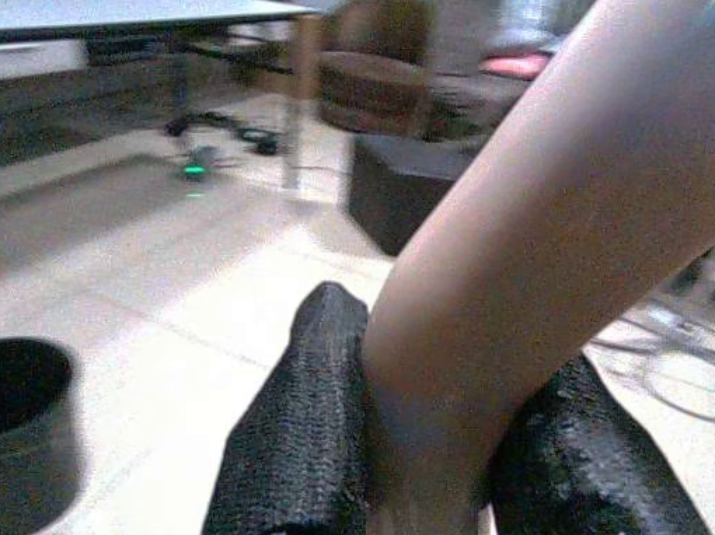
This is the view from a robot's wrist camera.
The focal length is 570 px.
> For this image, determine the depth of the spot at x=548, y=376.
0.07 meters
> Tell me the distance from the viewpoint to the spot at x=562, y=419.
0.06 meters
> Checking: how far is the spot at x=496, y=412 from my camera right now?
0.07 meters
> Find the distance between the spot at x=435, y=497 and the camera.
0.07 meters
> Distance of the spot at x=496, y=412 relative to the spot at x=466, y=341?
0.01 meters
